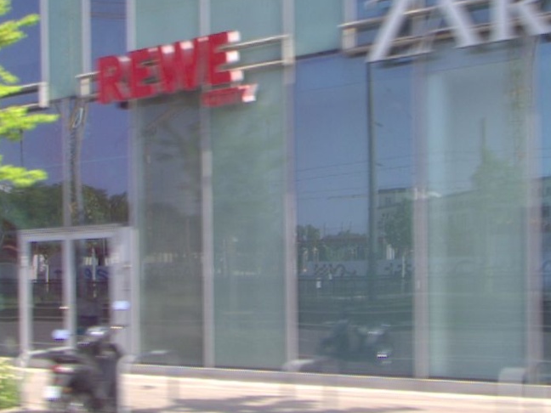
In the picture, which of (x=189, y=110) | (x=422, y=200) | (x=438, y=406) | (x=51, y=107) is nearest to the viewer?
(x=438, y=406)

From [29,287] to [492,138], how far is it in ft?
27.7

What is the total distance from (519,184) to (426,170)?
141 centimetres

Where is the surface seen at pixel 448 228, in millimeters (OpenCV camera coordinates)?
(2433, 304, 11759)

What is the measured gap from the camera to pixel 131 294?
13.8 m

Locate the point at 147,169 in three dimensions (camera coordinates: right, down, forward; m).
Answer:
(-2.10, -0.57, 13.85)

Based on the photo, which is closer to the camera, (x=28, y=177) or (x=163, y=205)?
(x=28, y=177)

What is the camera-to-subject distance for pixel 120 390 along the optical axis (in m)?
9.91

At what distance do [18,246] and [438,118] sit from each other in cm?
803

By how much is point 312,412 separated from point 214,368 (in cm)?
321

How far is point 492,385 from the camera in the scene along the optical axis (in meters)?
10.5

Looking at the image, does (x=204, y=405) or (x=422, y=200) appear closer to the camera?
(x=204, y=405)

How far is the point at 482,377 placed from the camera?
11.6m

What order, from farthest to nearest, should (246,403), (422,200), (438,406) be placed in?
(422,200) > (246,403) > (438,406)

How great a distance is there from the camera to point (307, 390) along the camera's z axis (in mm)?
11412

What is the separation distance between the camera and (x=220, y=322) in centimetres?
1283

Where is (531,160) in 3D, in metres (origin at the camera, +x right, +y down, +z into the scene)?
(3.18, -0.54, 10.51)

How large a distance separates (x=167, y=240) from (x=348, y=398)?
4.40 m

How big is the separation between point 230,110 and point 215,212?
4.98 feet

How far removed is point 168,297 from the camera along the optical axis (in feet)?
44.7

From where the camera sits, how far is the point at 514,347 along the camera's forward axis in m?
11.6

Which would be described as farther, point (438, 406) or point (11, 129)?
point (11, 129)

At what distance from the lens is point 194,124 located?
13529 mm
